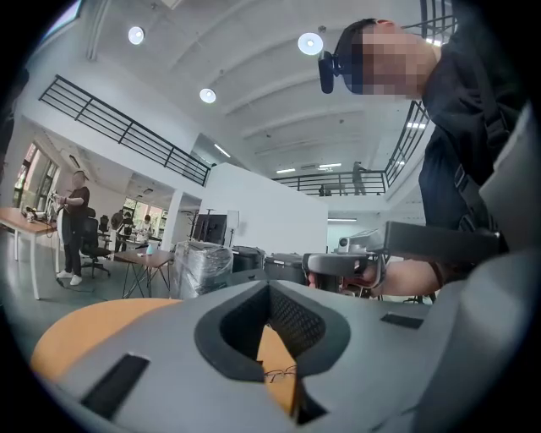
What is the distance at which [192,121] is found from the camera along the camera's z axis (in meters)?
4.11

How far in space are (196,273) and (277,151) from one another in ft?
24.48

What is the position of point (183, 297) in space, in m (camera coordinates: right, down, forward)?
(-1.056, 1.027, 1.227)

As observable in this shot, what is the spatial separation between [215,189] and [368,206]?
5.34 metres

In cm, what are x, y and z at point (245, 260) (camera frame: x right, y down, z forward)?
(-41.5, 80.5, 208.7)

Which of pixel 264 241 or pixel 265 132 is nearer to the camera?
pixel 264 241

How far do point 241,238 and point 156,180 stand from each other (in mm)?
3365

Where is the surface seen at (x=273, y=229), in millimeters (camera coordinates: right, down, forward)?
(86, 375, 3020)

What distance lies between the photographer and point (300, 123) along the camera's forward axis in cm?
509.0

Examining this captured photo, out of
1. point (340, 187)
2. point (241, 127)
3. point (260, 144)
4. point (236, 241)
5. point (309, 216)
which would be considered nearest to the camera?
point (309, 216)

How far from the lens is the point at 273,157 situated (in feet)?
25.26

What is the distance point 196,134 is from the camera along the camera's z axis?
4428 mm

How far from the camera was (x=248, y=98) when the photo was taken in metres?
4.16

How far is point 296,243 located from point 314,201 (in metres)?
1.01

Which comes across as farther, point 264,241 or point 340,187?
point 340,187

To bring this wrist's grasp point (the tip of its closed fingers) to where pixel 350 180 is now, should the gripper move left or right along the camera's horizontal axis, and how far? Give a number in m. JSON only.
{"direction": "right", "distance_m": 3.066}

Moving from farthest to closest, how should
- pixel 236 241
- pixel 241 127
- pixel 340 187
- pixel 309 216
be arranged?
1. pixel 241 127
2. pixel 340 187
3. pixel 236 241
4. pixel 309 216

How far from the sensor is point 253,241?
3187 mm

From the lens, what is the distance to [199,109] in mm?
4150

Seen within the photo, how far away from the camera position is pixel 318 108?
165.19 inches

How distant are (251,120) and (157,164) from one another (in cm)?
453.2

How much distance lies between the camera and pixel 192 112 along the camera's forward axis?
3.97 metres

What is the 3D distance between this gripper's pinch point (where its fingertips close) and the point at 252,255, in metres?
2.14

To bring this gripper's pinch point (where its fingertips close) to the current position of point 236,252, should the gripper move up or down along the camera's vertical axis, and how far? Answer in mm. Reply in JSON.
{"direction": "down", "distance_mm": 611}

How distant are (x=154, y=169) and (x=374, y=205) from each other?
7.12m

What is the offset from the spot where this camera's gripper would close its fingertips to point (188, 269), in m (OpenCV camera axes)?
(-0.981, 0.615, 1.205)

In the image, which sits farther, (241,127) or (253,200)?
(241,127)
